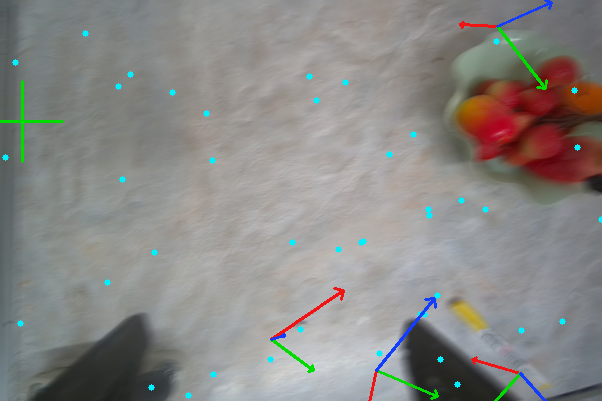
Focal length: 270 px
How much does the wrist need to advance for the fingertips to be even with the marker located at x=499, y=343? 160 millimetres along the approach axis.
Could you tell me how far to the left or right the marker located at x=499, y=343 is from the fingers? Estimate: 294 millimetres to the right.
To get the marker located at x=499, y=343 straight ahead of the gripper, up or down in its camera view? Camera frame says down.
